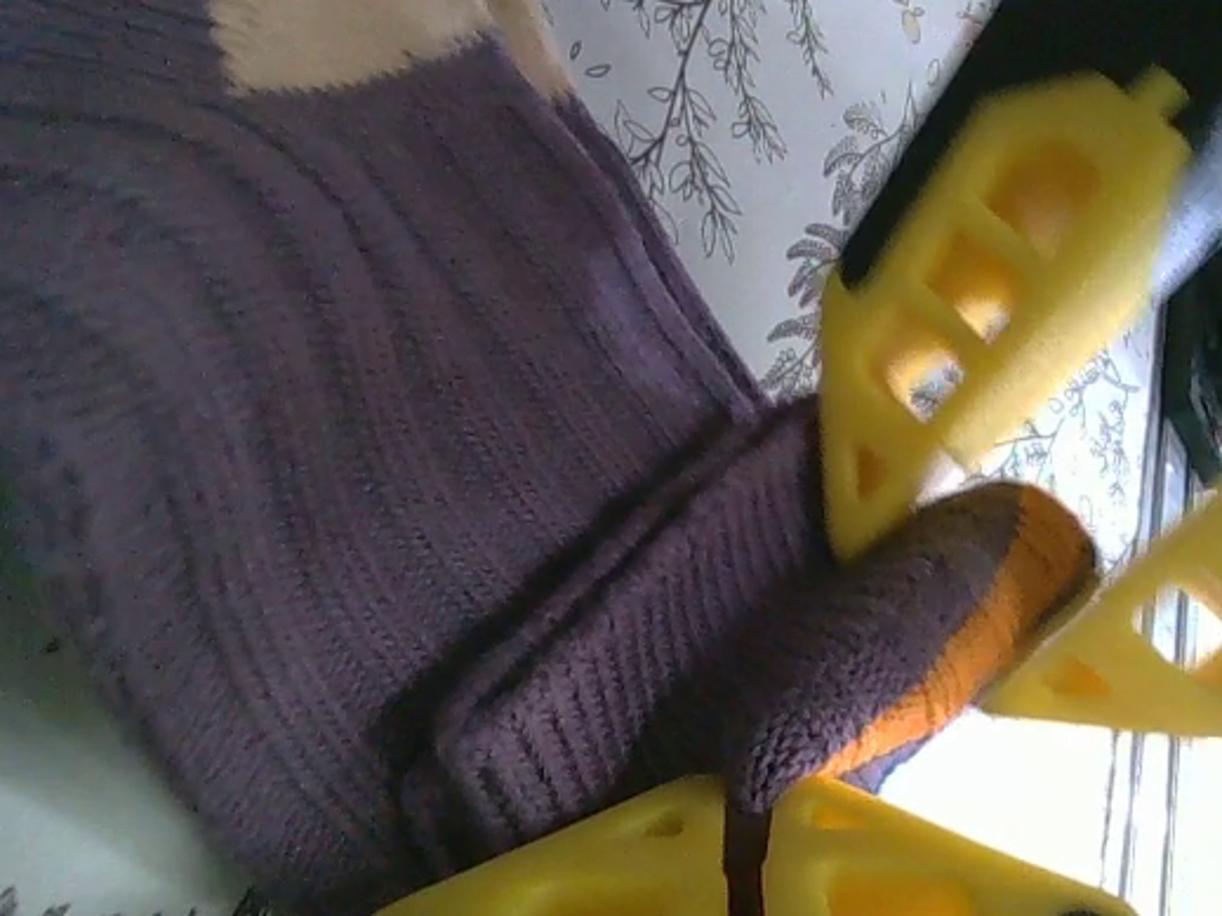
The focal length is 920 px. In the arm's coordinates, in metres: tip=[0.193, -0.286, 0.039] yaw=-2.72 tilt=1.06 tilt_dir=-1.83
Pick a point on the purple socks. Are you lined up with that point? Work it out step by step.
Purple socks: pixel (321, 389)
Going straight down, the gripper lands at: (648, 815)
Offset right in the picture: about -0.039 m
Offset up in the picture: about 0.042 m
Picture right, in the arm's axes = (cos(yaw), sin(yaw)) = (cos(-2.72), sin(-2.72)) = (-0.912, -0.409)
Picture up, in the arm's axes = (-sin(yaw), cos(yaw)) = (0.409, -0.912)
Move = offset right * picture right + offset up * picture up = -0.039 * (-0.912, -0.409) + 0.042 * (0.409, -0.912) = (0.053, -0.022) m
New position = tip + move = (0.193, -0.286) + (0.053, -0.022) = (0.246, -0.308) m
Length of the move = sqrt(0.053^2 + (-0.022)^2) = 0.057 m
Lined up (within 0.02 m)? 0.057 >= 0.02, so no
